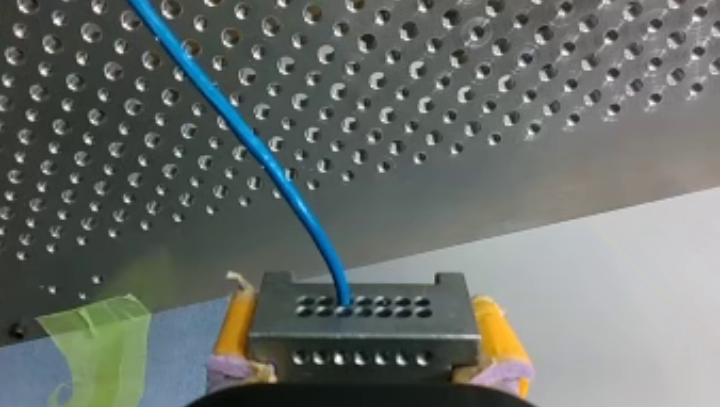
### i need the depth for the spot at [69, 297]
approximately 402mm

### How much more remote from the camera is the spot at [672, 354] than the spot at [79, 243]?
approximately 77mm

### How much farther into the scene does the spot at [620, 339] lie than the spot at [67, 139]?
approximately 109mm

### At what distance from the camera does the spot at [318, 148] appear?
approximately 339mm

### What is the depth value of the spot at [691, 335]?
approximately 439mm

